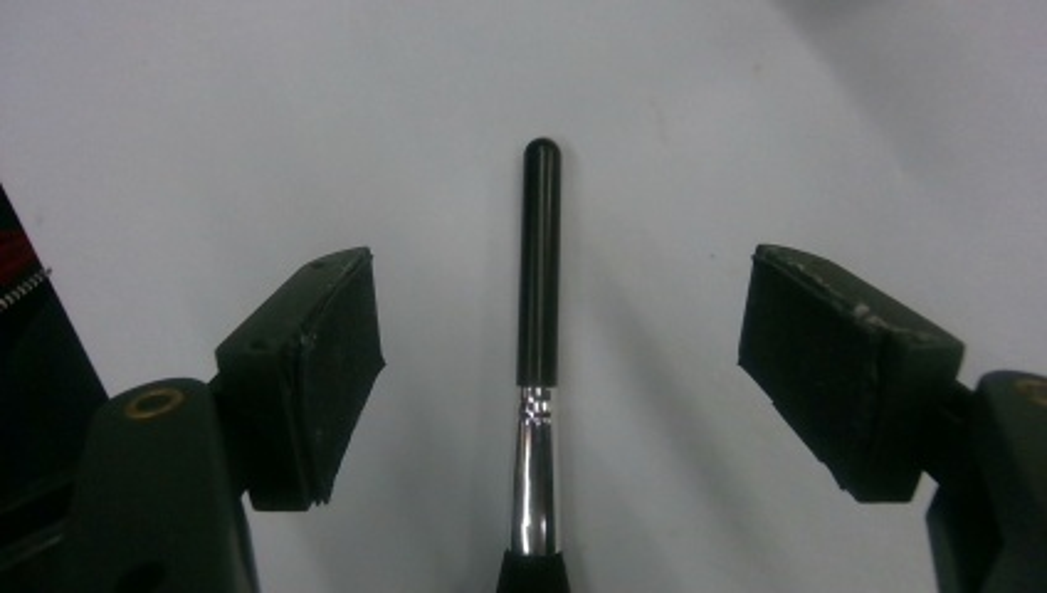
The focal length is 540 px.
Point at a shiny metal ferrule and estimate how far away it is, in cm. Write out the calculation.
Pixel: (537, 495)
Edge pixels: (534, 386), (534, 554)
Apparent size = 554 - 386 = 168 px
Physical size ≈ 4.6 cm
Distance from the camera = focal length · physical size / apparent size = 540 · 4.6 / 168 = 14.8 cm
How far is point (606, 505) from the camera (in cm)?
15.3
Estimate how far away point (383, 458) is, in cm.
16.4
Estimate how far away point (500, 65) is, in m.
0.17
